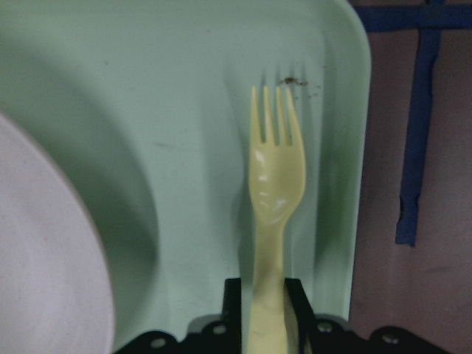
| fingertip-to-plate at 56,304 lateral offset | left by 4 in |
